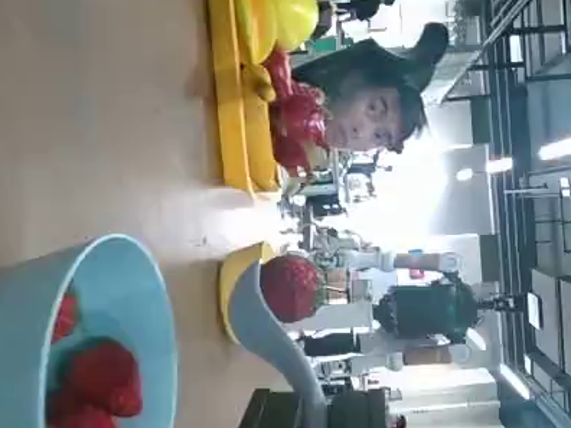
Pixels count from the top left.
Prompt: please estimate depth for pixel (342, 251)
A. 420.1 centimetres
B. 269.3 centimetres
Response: B

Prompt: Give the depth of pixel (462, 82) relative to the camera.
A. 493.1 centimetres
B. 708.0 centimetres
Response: B

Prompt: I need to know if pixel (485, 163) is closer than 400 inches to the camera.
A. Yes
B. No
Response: A

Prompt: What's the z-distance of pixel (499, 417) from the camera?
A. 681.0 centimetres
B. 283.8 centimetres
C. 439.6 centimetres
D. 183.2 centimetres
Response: A

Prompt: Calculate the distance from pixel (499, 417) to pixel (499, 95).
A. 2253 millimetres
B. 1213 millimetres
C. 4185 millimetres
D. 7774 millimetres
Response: C

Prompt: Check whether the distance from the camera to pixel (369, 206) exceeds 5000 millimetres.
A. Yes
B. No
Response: A

